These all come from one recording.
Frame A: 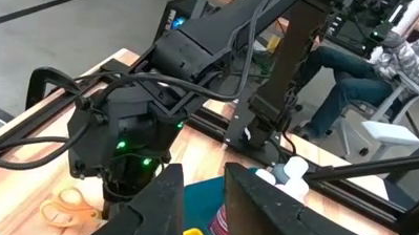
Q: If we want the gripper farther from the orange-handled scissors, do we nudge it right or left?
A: Right
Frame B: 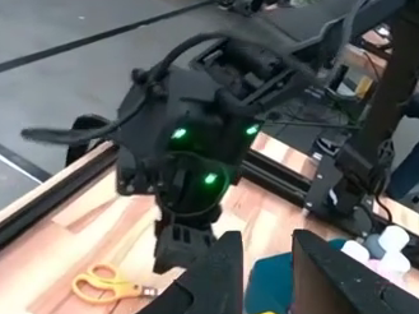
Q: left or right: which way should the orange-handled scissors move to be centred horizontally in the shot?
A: Right
